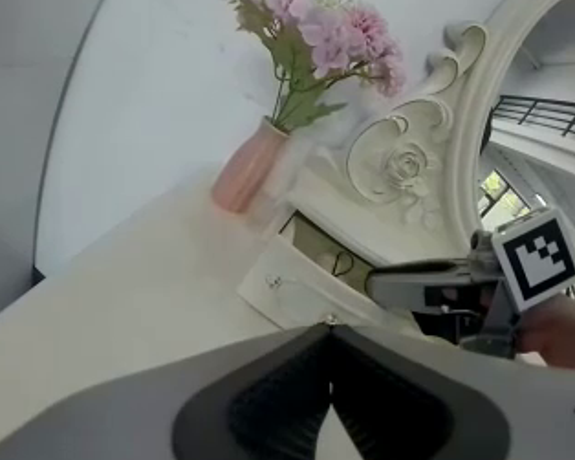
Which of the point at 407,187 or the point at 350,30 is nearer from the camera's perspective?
the point at 350,30

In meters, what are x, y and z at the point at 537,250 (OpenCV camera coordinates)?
(0.196, 0.022, 0.170)

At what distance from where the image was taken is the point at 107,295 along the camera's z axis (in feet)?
0.65

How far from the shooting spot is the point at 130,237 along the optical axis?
0.824ft

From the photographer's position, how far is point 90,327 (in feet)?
0.57

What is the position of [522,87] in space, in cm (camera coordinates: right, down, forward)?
(527.8, -312.4, 440.6)

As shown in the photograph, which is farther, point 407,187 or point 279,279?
point 407,187

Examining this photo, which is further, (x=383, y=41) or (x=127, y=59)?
(x=127, y=59)

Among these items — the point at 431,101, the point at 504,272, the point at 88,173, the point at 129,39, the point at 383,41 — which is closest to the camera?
the point at 504,272

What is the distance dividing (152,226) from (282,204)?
0.15 meters

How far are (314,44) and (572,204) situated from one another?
5.48m

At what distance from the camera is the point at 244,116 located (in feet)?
1.39

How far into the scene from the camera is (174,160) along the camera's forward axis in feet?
1.56

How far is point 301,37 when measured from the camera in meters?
0.20

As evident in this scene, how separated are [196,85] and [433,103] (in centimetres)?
37.3

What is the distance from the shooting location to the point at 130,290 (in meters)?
0.21

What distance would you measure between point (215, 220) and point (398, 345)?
290mm

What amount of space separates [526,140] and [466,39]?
5.91 meters

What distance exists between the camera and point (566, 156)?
114.41 inches

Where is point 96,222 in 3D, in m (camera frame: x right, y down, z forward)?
(-0.418, -0.007, 0.554)

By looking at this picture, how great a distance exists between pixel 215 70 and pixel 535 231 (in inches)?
18.44

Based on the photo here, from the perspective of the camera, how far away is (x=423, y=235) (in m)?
0.43

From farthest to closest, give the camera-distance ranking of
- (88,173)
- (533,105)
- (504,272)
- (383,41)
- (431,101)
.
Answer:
(533,105) > (88,173) > (431,101) > (383,41) > (504,272)
